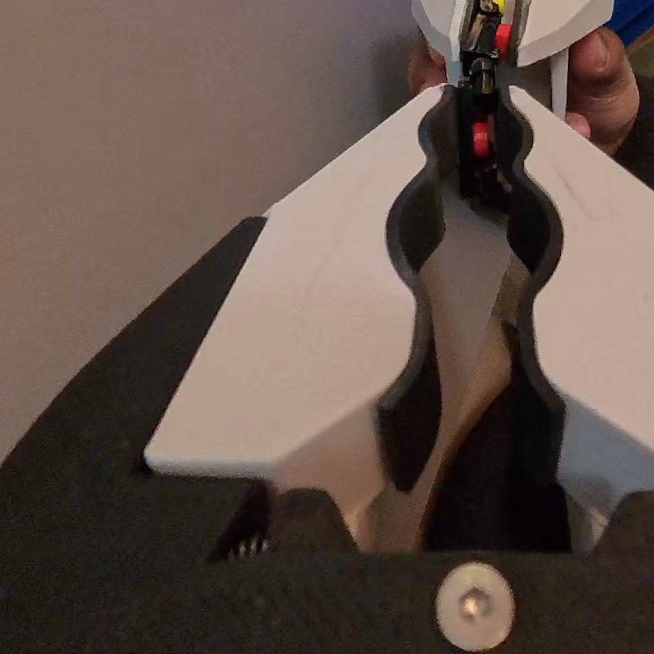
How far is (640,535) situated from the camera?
0.06m

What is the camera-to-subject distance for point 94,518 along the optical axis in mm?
72

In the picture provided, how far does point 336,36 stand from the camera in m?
0.29

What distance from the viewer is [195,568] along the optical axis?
67 millimetres

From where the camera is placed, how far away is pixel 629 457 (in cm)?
6.6
